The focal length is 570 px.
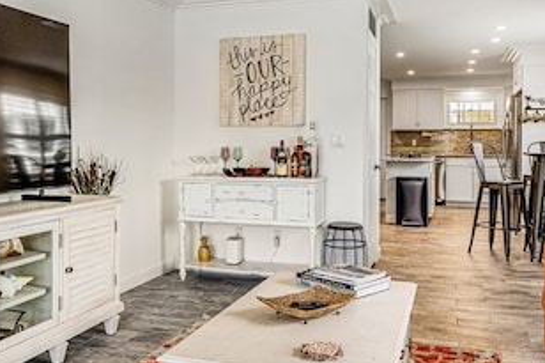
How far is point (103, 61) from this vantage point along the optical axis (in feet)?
13.7

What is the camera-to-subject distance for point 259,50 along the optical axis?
5.08 m

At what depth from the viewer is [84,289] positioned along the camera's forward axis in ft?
10.6

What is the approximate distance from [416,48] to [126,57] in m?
4.61

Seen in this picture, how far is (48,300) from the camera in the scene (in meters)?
2.98

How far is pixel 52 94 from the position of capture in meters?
3.28

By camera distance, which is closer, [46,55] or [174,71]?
[46,55]

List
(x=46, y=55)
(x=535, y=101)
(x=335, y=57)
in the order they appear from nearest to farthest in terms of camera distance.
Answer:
1. (x=46, y=55)
2. (x=335, y=57)
3. (x=535, y=101)

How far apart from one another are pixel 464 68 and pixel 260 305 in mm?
8711

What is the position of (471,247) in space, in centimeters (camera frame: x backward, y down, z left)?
(-656, 72, -222)

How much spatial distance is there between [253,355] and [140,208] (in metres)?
3.06

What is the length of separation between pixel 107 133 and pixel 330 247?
205 centimetres

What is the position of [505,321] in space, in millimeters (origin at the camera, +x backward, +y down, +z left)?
(-3952, 928, -1552)

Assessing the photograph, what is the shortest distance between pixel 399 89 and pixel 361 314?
32.6 feet

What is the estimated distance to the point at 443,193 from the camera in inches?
438

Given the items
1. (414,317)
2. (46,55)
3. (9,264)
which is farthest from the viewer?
(414,317)

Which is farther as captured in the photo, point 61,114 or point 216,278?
point 216,278

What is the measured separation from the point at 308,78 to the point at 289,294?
283 centimetres

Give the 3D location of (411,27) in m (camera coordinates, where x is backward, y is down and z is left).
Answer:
(-6.32, -1.72, -1.54)

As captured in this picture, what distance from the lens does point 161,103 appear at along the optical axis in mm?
5084

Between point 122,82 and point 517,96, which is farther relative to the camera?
point 517,96

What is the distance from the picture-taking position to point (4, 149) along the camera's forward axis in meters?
2.93

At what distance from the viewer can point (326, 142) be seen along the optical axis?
4.99 m
